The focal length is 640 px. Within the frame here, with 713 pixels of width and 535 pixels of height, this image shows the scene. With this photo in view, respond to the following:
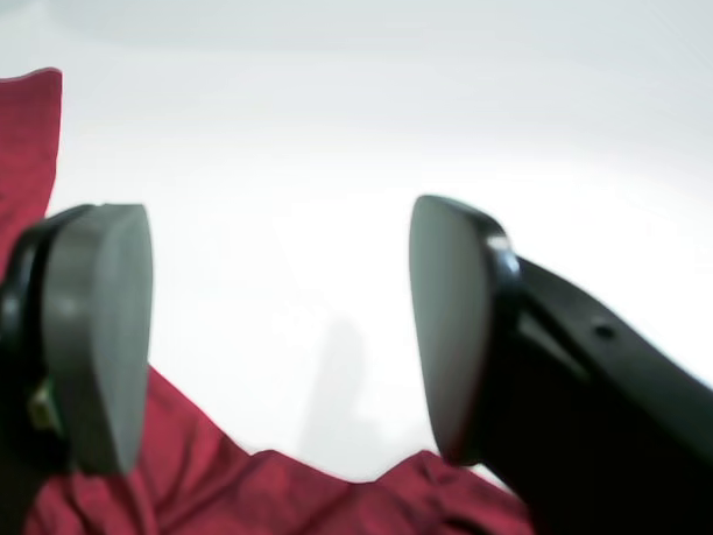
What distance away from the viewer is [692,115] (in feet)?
1.40

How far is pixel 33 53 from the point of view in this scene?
437 millimetres

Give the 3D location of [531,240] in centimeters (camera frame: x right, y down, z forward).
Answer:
(9.7, -1.5, 37.6)

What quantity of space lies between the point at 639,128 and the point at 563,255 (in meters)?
0.11

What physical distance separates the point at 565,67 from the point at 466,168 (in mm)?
109

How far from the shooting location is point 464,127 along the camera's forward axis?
1.362ft

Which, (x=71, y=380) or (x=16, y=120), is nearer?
(x=71, y=380)

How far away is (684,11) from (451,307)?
46.6 centimetres

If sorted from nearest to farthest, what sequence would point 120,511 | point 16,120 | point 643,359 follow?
1. point 643,359
2. point 120,511
3. point 16,120

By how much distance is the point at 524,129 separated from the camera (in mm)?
416

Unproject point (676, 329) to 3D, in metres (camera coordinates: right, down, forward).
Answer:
(0.163, 0.032, 0.353)

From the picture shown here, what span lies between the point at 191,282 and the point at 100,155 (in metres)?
0.11

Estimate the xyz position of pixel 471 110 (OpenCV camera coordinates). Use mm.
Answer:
(71, -100, 422)

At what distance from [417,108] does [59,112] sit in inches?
9.38

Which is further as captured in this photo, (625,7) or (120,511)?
(625,7)

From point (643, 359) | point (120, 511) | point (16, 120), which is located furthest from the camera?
point (16, 120)

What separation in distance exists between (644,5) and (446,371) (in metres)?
0.46

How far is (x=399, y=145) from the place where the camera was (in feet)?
1.33

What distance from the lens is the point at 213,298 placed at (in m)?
0.35

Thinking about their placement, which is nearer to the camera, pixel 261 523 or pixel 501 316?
pixel 501 316

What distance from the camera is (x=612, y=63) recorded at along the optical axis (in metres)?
0.45

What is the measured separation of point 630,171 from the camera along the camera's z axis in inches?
15.85

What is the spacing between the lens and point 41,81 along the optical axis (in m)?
0.42
